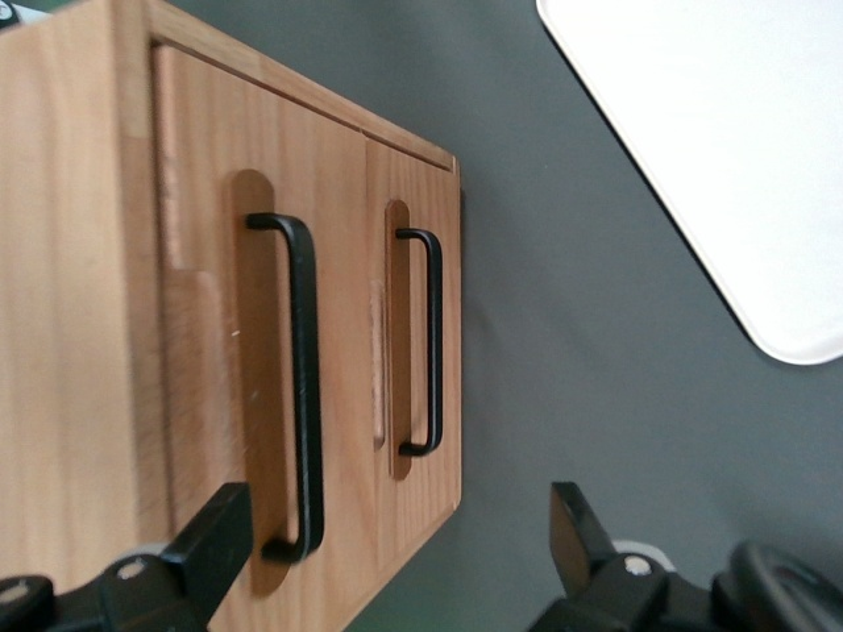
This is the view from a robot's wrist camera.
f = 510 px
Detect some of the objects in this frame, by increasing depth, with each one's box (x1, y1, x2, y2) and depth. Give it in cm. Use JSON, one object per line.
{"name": "wooden cabinet", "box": [0, 0, 461, 631], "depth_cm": 22.4}
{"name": "white tray", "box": [537, 0, 843, 365], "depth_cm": 37.5}

